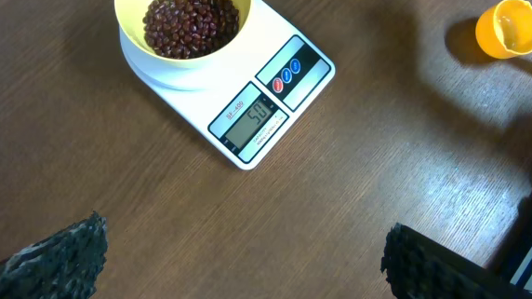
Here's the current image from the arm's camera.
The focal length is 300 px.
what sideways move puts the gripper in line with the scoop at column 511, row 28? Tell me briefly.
30 centimeters to the right, approximately.
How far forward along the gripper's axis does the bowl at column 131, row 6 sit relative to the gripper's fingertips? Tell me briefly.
Around 23 centimeters forward.
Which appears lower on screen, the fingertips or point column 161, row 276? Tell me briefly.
In the picture, point column 161, row 276 appears lower than the fingertips.
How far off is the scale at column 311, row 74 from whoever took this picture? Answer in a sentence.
It's about 32 centimeters away.
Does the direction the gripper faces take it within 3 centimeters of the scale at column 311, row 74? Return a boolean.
false
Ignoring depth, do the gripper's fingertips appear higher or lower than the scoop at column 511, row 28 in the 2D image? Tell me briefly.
In the 2D image, the gripper's fingertips appear lower than the scoop at column 511, row 28.
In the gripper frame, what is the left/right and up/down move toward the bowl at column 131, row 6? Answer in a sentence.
Move 11 centimeters to the left and 5 centimeters up to align with the bowl at column 131, row 6.
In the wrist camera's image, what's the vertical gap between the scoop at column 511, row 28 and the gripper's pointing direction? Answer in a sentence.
It's 3 centimeters up.
